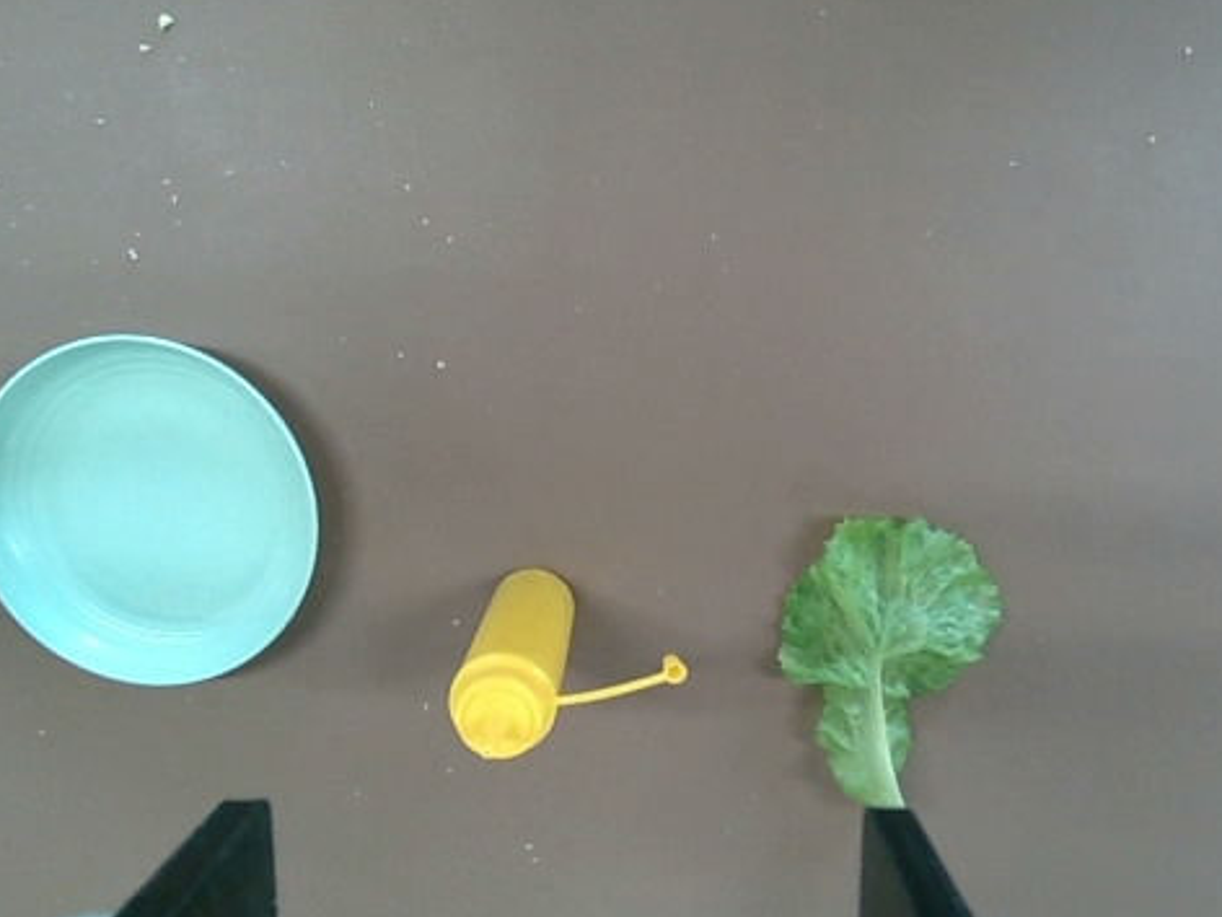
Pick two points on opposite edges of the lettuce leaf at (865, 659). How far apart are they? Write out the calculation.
True size ≈ 13.8 cm
Edge pixels: (820, 745), (934, 530)
Apparent size = √((934 - 820)² + (745 - 530)²) = 243 px
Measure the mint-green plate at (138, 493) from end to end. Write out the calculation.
True size ≈ 19.8 cm
Edge pixels: (11, 380), (270, 640)
Apparent size = √((270 - 11)² + (640 - 380)²) = 367 px
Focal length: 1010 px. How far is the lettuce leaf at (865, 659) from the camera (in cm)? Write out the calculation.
Distance = focal length × true size / apparent size = 1010 × 13.8 / 243 = 57.4 cm
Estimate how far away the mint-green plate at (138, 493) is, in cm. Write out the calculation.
Distance = focal length × true size / apparent size = 1010 × 19.8 / 367 = 54.5 cm
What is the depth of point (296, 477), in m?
0.555
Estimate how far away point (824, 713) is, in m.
0.567
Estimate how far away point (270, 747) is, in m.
0.600
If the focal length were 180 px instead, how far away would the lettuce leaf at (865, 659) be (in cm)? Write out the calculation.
Distance = focal length × true size / apparent size = 180 × 13.8 / 243 = 10.2 cm
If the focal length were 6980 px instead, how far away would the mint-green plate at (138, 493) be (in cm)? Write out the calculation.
Distance = focal length × true size / apparent size = 6980 × 19.8 / 367 = 376.6 cm
